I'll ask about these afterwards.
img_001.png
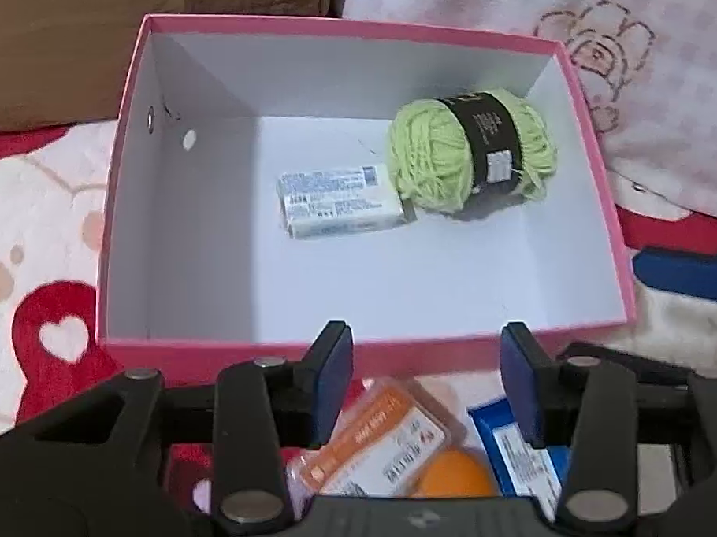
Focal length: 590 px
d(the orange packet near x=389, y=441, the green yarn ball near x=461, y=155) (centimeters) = 18.1
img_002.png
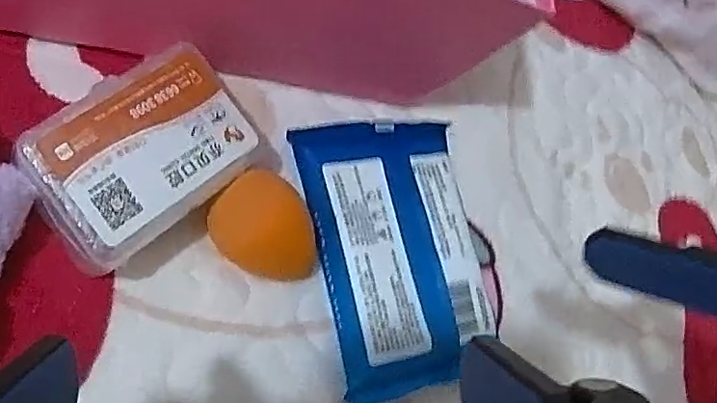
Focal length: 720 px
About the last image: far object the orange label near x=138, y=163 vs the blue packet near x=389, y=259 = blue packet
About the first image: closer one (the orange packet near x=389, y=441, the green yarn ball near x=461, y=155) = orange packet
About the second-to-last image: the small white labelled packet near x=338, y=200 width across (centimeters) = 4.5
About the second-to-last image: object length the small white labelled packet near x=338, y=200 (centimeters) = 8.0
